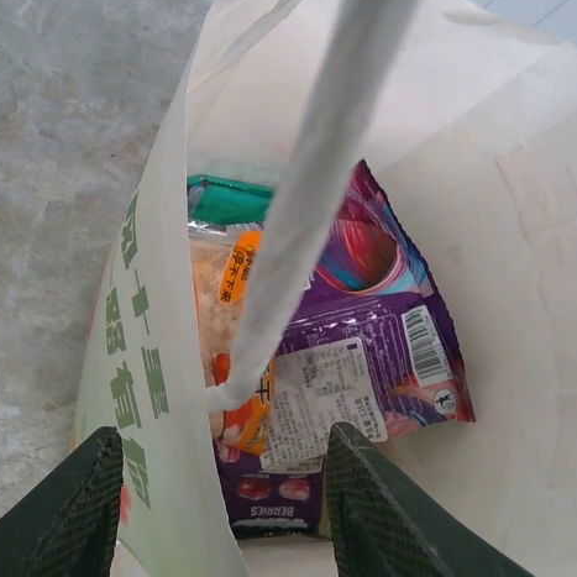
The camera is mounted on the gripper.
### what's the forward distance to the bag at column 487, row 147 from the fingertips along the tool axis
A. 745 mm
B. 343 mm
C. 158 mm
C

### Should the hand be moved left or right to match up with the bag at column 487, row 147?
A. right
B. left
A

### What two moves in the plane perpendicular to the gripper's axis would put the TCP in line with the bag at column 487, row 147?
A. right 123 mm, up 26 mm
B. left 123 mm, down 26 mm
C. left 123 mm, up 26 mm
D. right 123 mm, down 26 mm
A

